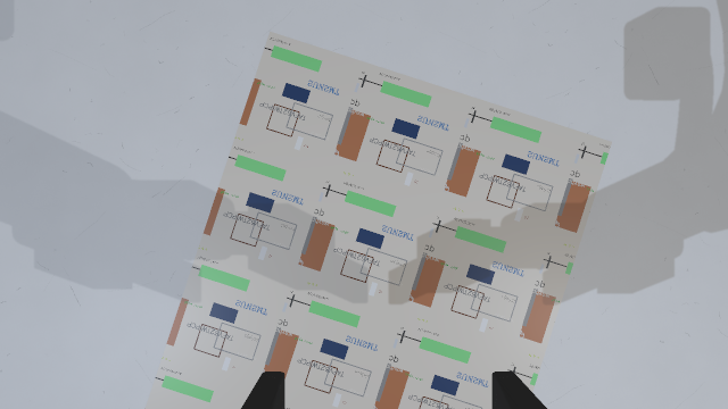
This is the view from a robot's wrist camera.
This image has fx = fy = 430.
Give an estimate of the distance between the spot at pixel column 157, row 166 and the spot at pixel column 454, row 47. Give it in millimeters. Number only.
187

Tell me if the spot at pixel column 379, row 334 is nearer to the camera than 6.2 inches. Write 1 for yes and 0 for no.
0

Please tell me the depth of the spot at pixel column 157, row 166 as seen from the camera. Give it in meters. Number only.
0.252

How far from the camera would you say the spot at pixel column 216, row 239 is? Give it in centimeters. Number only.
25.1

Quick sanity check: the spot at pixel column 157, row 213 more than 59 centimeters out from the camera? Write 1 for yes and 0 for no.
0

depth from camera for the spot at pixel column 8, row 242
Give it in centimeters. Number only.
25.2

